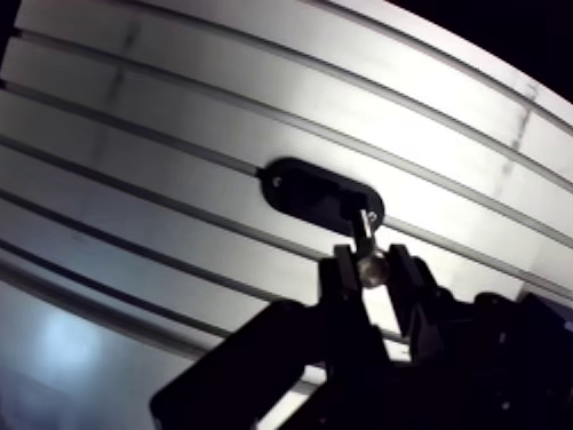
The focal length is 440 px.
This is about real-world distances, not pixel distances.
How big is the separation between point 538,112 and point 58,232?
1.492 ft

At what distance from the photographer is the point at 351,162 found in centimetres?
35.5

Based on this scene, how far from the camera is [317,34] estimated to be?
330 millimetres

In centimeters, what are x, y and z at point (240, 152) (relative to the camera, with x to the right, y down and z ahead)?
(-3.7, -5.0, 35.0)

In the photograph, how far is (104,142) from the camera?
1.132ft

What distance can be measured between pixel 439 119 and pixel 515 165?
8.5cm

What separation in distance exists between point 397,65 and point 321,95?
68 millimetres

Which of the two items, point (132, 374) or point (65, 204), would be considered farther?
point (132, 374)

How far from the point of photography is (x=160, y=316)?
38.4 centimetres

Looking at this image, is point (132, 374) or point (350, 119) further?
point (132, 374)

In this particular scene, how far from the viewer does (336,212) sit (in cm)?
35.1

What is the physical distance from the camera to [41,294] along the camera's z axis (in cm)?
36.6

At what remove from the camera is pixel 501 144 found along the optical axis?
0.36 metres

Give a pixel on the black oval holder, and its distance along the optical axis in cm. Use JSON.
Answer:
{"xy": [319, 194], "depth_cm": 34.7}

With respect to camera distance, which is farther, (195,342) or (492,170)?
(195,342)

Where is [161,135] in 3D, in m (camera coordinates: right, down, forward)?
(-0.103, -0.066, 0.350)

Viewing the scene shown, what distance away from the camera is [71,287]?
0.38m

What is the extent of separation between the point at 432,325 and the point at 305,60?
0.896 ft
